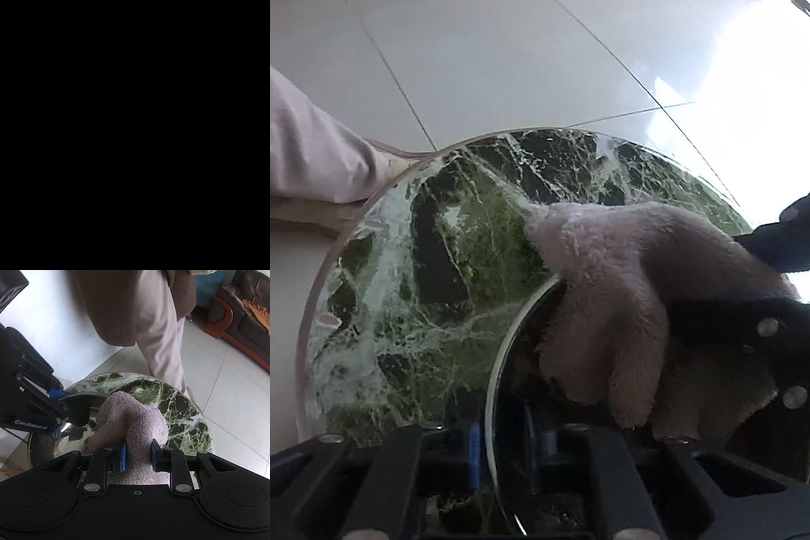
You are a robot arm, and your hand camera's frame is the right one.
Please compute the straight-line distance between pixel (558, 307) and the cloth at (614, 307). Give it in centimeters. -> I'd say 1.9 cm.
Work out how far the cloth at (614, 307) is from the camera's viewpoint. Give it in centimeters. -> Around 14.9 cm.
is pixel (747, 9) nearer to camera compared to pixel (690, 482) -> No.
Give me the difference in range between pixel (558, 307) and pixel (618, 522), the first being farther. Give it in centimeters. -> That's about 9.5 cm.
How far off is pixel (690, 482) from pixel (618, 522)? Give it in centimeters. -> 2.0 cm
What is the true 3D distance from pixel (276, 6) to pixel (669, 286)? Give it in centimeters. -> ~131.6 cm
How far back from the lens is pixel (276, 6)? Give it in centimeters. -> 95.4 cm from the camera.
